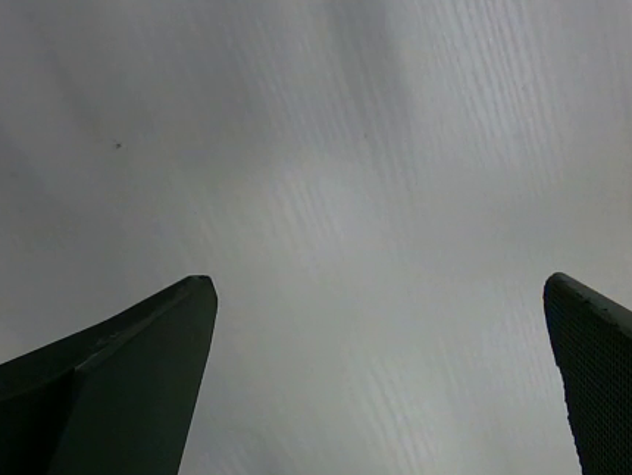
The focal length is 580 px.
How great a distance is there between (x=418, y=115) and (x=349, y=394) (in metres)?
0.130

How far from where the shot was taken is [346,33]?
197 mm

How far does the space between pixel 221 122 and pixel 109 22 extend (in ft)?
0.151

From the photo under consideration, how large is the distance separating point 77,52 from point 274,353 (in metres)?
0.136

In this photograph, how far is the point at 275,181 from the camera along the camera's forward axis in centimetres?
21.5

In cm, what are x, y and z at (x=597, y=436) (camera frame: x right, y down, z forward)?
(5.6, 3.9, 11.0)

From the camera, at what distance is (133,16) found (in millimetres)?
183

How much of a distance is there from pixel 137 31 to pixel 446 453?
240mm

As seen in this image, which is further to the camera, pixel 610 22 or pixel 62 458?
pixel 610 22

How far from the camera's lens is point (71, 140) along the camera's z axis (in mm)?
196

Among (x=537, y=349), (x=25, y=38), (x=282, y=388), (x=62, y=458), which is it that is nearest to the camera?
(x=62, y=458)

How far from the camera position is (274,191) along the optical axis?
21.6 centimetres

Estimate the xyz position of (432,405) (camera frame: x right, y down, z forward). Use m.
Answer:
(0.057, 0.081, 0.277)

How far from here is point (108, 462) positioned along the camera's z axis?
9.9cm

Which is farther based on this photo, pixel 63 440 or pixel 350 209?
pixel 350 209

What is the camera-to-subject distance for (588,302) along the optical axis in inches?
4.53

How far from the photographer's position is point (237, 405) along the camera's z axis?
253 millimetres

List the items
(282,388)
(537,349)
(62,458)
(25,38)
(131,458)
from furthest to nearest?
(537,349)
(282,388)
(25,38)
(131,458)
(62,458)

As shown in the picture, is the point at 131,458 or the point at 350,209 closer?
the point at 131,458

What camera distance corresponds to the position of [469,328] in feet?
0.859

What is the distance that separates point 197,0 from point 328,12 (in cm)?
4.3

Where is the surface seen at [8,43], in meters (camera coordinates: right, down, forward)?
(-0.093, -0.059, 0.181)

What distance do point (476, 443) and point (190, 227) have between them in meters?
0.187
